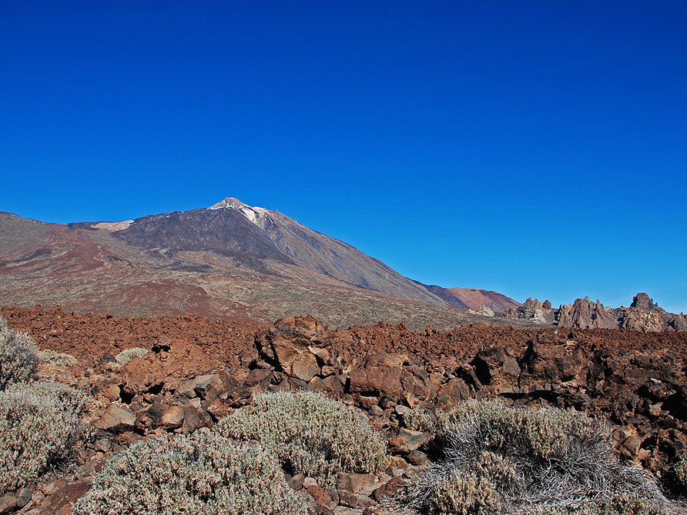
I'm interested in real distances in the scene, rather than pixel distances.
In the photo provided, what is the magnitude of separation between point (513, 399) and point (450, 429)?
2404 mm

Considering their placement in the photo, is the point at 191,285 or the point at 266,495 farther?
the point at 191,285

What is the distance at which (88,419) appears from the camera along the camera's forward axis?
516 centimetres

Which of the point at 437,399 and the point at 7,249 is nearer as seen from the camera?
the point at 437,399

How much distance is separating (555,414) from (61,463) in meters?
4.70

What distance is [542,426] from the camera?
13.1ft

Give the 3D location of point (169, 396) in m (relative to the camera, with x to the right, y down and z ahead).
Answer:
(-2.20, 1.77, 5.72)

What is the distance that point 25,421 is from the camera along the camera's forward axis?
14.1 ft

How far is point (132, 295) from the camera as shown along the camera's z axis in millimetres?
34642

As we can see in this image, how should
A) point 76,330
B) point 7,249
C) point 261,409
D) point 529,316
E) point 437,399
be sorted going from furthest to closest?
point 7,249, point 529,316, point 76,330, point 437,399, point 261,409

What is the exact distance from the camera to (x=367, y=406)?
6.08 metres

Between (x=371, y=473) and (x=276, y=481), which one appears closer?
(x=276, y=481)

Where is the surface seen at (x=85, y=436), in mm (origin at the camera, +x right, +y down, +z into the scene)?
(-2707, 1880, 4720)

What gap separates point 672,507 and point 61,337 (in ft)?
31.8

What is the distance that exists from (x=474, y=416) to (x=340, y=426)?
1.39m

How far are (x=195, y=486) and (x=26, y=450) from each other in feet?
6.83

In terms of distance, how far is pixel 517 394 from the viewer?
21.7ft

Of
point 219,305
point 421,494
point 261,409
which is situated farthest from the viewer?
point 219,305

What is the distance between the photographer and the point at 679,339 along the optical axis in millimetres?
11065

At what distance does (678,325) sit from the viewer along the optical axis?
34757 millimetres

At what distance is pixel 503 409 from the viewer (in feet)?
15.5

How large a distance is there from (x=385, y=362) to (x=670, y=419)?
11.5ft

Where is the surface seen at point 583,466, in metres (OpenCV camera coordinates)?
(1.99, 1.75, 3.83)
